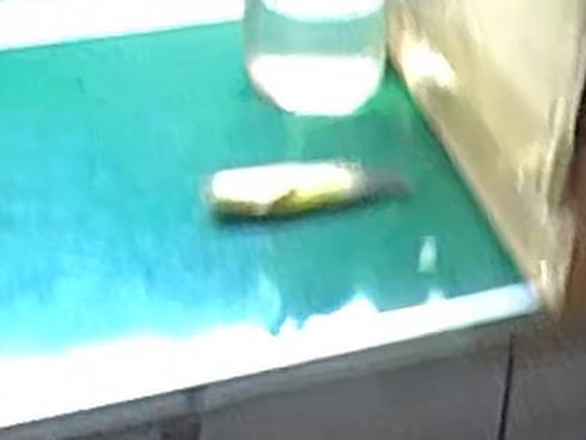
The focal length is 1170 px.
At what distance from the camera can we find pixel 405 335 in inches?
22.28

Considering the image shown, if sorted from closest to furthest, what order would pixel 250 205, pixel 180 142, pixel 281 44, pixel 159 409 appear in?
pixel 159 409 → pixel 250 205 → pixel 180 142 → pixel 281 44

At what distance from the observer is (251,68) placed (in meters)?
0.755

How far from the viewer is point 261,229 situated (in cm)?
62.1

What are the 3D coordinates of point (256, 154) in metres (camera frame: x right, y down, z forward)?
(-0.021, -0.037, 0.650)

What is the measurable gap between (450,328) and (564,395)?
0.446 ft

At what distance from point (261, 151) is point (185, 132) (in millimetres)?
58

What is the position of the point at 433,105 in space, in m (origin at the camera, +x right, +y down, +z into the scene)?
(0.081, -0.066, 0.676)

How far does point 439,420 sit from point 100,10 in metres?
0.403

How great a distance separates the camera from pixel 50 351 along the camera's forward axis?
587 millimetres

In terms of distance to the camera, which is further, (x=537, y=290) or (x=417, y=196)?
(x=417, y=196)

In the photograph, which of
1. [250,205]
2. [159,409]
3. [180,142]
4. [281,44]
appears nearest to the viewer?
[159,409]

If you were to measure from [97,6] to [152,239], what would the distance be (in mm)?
283

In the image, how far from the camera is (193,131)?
0.687 meters

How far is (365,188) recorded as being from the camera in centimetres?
63.1

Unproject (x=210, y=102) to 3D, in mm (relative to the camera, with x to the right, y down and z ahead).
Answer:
(-51, -72, 719)

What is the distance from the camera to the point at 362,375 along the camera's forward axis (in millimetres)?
565

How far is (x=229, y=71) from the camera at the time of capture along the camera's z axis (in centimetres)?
75.2

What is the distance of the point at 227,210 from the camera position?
2.020ft

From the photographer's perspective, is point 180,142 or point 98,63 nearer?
point 180,142

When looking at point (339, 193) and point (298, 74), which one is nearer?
point (339, 193)

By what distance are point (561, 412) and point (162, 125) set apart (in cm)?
28.9

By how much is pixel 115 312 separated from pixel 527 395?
9.27 inches
